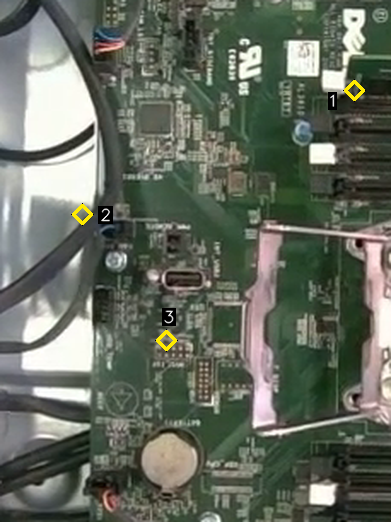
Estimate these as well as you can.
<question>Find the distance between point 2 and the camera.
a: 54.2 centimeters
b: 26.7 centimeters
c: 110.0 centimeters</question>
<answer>b</answer>
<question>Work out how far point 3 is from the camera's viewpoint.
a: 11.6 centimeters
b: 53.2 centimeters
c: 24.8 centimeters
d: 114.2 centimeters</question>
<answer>c</answer>
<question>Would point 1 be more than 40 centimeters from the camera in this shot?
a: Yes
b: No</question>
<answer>b</answer>
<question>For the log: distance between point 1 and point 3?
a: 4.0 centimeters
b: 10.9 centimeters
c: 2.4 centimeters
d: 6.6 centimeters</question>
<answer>b</answer>
